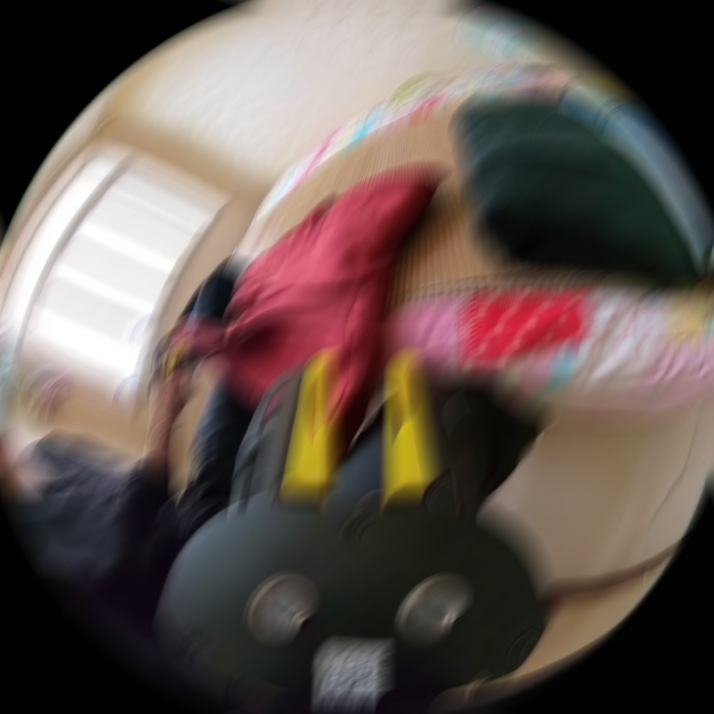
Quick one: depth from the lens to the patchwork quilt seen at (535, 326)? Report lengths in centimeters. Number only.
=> 14.1
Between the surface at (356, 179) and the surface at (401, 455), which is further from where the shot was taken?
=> surface at (356, 179)
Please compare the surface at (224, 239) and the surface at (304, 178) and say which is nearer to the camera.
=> surface at (304, 178)
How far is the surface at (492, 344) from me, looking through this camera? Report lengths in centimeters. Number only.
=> 16.6
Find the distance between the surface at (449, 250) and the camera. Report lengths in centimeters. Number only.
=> 20.5
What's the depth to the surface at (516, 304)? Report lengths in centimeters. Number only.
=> 15.3
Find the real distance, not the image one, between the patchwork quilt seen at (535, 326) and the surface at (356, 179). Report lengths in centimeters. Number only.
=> 56.6
